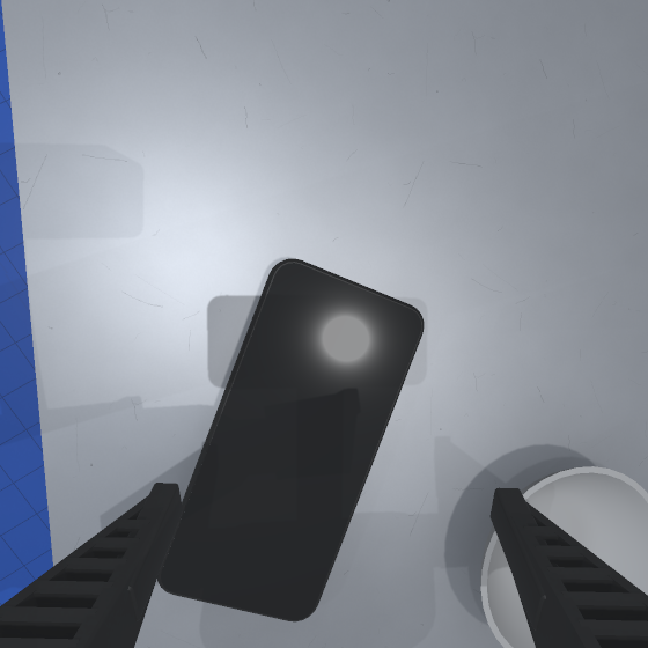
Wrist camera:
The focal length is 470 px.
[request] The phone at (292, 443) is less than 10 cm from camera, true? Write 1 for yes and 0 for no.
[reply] 0
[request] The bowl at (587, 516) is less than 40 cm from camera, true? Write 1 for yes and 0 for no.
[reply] 1
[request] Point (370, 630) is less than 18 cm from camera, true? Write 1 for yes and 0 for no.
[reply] 0
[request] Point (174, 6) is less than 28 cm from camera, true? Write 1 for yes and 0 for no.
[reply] 1
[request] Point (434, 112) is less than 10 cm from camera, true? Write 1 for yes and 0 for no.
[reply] 0
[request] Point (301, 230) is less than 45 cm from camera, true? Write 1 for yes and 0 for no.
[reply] 1
